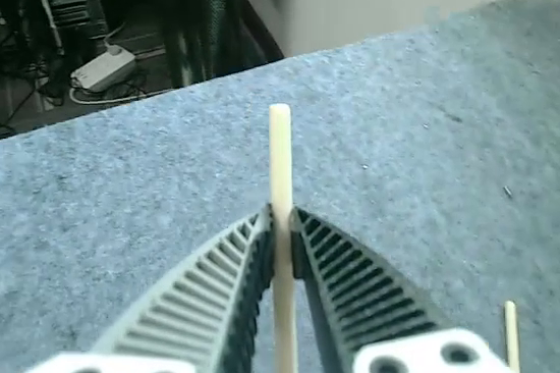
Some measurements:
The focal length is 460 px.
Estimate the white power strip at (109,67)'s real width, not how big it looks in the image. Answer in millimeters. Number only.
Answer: 88
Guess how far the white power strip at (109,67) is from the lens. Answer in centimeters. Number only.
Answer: 126.5
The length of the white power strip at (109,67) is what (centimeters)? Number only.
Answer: 16.1
